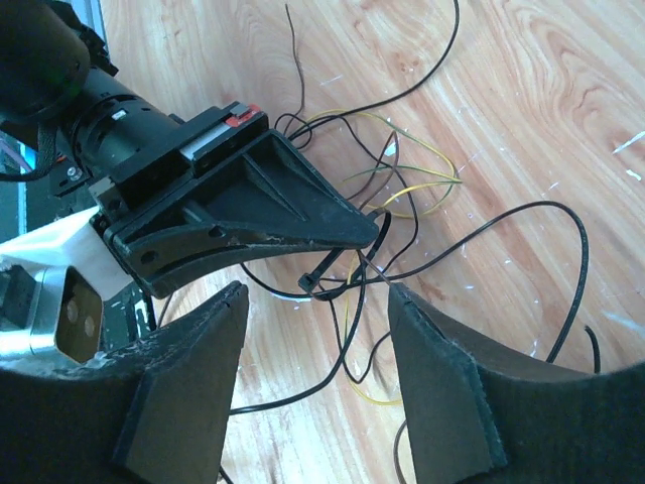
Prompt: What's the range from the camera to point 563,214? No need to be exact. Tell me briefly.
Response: Approximately 254 mm.

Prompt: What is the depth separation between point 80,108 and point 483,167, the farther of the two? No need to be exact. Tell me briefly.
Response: About 71 mm further away.

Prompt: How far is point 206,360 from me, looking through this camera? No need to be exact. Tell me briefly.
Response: Maybe 97 mm.

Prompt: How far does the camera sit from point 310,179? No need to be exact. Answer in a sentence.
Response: It's about 212 mm away.

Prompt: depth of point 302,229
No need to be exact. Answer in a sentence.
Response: I'd estimate 196 mm.

